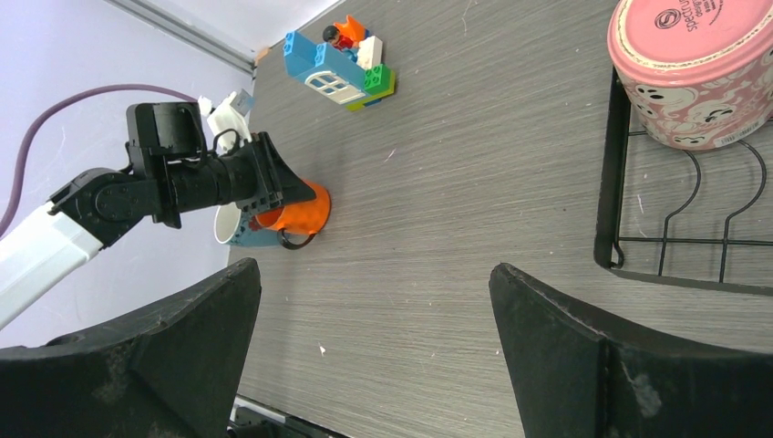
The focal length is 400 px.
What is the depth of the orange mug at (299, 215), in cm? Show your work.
Actual size: about 9.7 cm
Opposite edges: (277, 233), (328, 194)
Apparent size = sqrt((328 - 277)^2 + (233 - 194)^2) = 64 px
Depth = focal length * actual size / apparent size = 400 * 9.7 / 64 = 60.6 cm
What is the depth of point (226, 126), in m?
0.49
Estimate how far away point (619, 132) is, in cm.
31.5
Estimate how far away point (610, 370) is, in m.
0.07
